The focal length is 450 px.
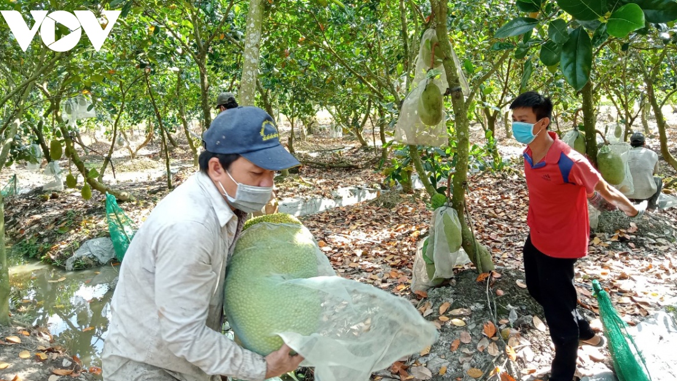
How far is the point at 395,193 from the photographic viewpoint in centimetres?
635

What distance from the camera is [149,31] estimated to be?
559 cm

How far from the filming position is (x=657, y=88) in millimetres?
8596

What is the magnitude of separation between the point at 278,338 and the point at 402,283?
251cm

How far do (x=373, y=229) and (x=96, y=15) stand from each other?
345 centimetres

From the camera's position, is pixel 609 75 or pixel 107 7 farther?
pixel 609 75

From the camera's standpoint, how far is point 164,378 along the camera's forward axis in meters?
1.29

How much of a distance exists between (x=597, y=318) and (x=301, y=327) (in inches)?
93.7

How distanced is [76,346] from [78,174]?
8.40 metres

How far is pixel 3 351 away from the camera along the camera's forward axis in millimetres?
3112

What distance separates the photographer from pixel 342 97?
8.59m

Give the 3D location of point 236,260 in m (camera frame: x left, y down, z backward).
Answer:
(0.30, 0.21, -1.32)

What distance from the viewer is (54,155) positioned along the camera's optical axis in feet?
18.9

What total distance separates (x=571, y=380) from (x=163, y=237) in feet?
6.73

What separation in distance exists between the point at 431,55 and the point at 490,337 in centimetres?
168

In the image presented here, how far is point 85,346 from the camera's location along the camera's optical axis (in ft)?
13.1

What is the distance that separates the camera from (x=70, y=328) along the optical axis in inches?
171

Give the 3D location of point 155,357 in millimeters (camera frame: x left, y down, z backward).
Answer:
(512, 467, -1258)

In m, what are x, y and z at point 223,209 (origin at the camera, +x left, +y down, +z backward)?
(0.31, 0.05, -1.23)

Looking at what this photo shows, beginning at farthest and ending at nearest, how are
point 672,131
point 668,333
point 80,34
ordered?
point 672,131
point 80,34
point 668,333

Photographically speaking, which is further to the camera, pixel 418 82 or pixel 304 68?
pixel 304 68

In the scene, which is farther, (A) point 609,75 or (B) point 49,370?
(A) point 609,75

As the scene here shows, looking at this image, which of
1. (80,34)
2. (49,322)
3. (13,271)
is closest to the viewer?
(80,34)
